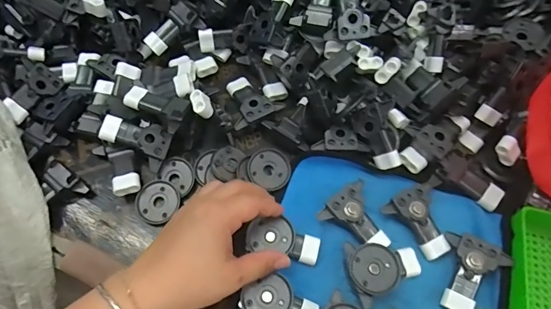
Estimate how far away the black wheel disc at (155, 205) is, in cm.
38.3
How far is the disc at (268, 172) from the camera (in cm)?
39.9
